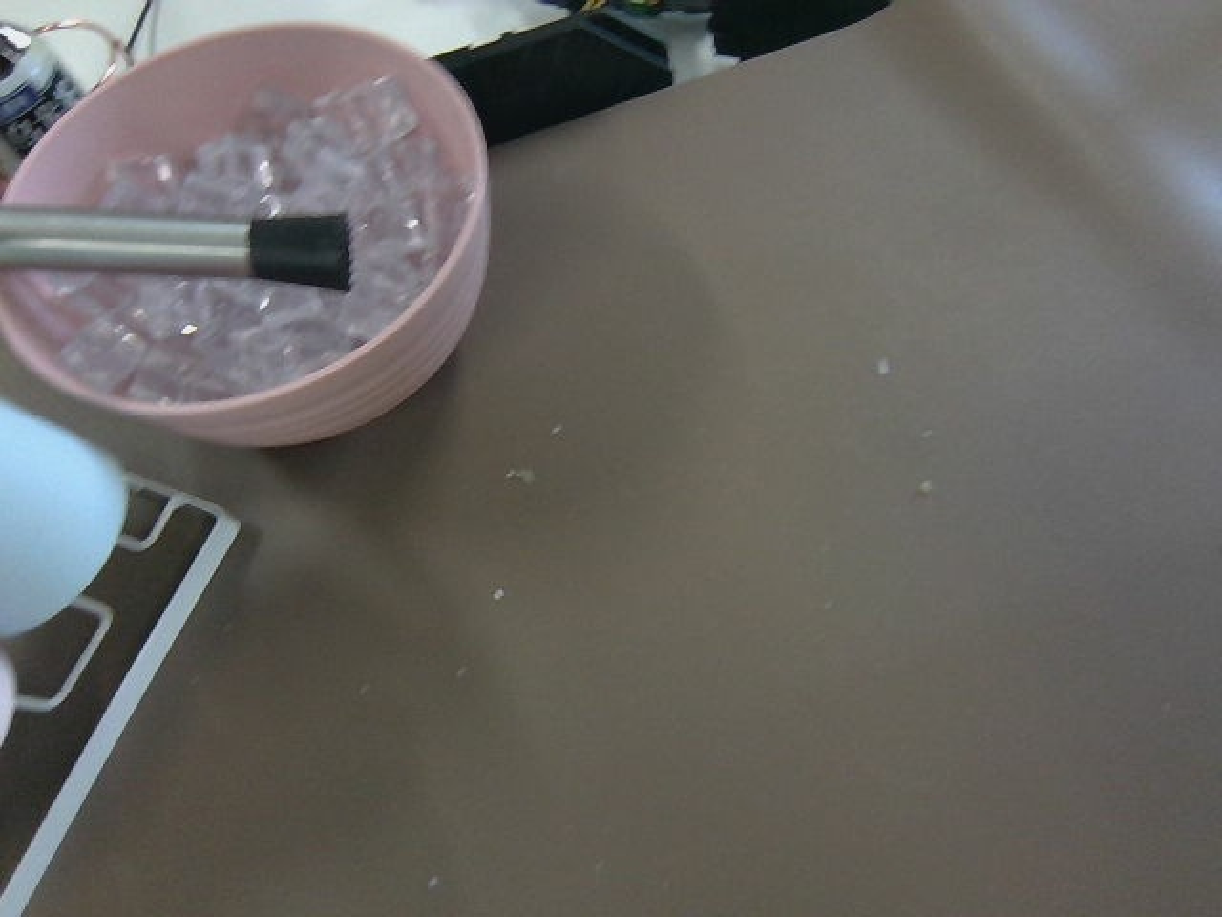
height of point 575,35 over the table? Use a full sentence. Measured up from the table, point 575,35 is at 36 mm.
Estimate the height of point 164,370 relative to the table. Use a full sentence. Point 164,370 is 56 mm above the table.
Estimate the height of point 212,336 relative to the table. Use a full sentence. Point 212,336 is 53 mm above the table.
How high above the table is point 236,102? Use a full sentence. Relative to the table, the height of point 236,102 is 72 mm.
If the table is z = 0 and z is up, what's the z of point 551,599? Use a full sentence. Measured up from the table, point 551,599 is at 0 mm.
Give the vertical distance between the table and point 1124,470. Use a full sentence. Point 1124,470 is 0 mm above the table.
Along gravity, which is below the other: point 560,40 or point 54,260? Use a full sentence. The one that's lower is point 560,40.
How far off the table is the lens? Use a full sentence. The lens's height over the table is 343 mm.
